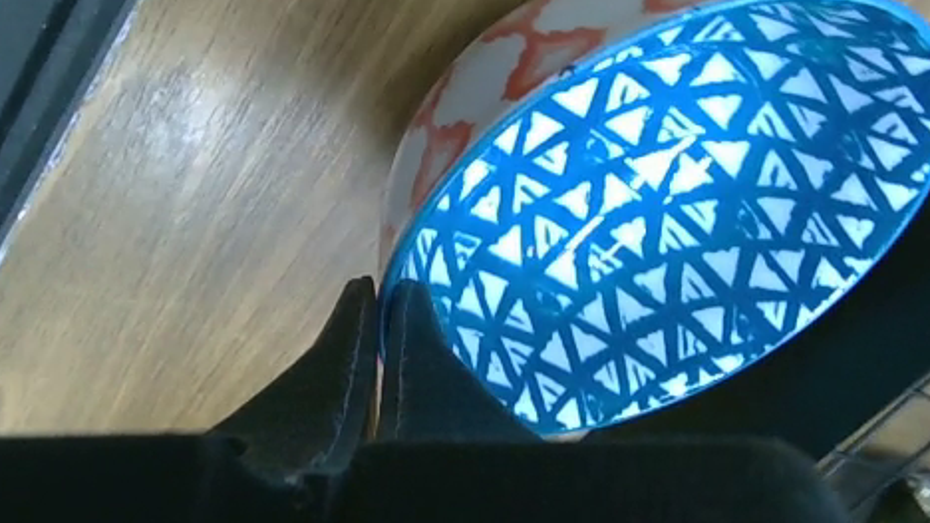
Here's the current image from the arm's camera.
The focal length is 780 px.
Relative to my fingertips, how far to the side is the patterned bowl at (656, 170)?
Maybe 6.3 centimeters to the right.
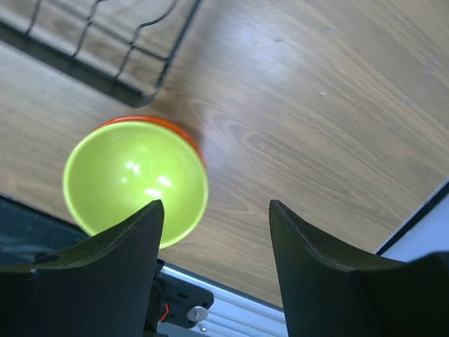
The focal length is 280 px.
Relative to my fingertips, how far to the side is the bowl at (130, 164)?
Maybe 8.1 centimeters to the left.
